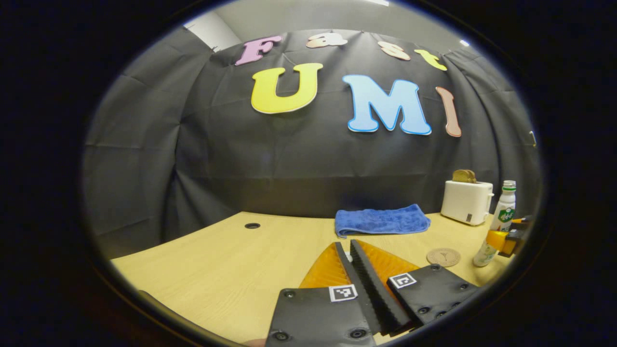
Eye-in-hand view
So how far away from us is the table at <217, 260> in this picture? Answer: Roughly 24.7 centimeters.
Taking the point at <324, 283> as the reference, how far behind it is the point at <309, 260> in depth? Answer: Roughly 22.8 centimeters.
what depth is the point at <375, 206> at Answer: Roughly 57.4 centimeters.
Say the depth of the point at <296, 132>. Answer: Roughly 59.2 centimeters.
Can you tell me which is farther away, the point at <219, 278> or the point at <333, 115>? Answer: The point at <333, 115>.
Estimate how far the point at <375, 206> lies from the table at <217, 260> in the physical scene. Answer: Roughly 58.6 centimeters.
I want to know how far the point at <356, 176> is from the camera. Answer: Roughly 56.5 centimeters.
